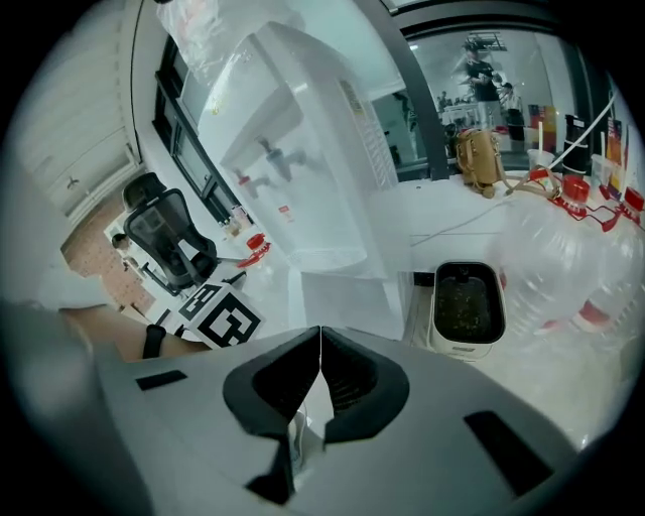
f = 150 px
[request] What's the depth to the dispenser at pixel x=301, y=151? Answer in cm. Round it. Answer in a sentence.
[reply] The camera is separated from the dispenser at pixel x=301, y=151 by 20 centimetres.
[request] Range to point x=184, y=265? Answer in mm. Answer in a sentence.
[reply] The z-distance from the camera to point x=184, y=265 is 896 millimetres.
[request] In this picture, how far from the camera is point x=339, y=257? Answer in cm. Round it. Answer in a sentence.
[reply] The camera is separated from point x=339, y=257 by 31 centimetres.
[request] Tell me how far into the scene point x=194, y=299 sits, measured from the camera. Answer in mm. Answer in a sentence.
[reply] The distance between the lens and point x=194, y=299 is 145 millimetres.
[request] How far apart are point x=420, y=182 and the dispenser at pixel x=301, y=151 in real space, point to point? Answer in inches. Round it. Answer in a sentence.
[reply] Between point x=420, y=182 and the dispenser at pixel x=301, y=151, the distance is 24 inches.
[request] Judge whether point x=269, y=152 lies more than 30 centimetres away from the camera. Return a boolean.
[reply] False
